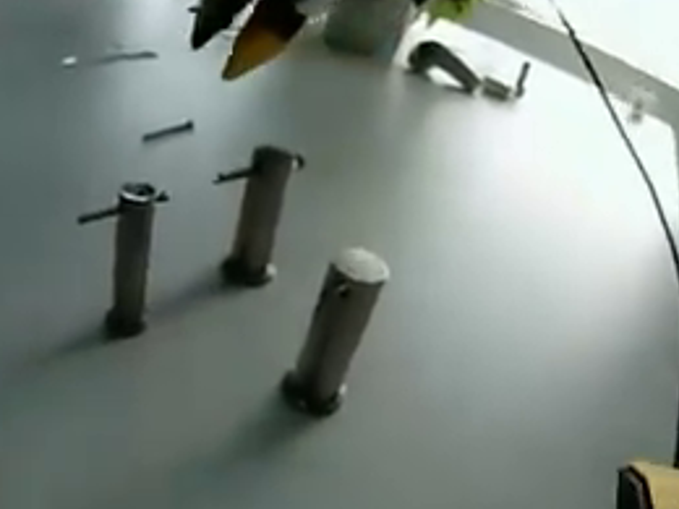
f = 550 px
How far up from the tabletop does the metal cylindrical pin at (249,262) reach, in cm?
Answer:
6.6 centimeters.
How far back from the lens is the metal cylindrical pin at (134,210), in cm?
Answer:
19.0 centimeters.
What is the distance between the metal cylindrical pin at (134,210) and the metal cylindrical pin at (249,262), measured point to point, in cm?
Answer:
8.6 centimeters.
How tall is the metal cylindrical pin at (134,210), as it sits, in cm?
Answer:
6.4 centimeters.
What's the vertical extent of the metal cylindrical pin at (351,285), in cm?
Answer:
6.6 centimeters.
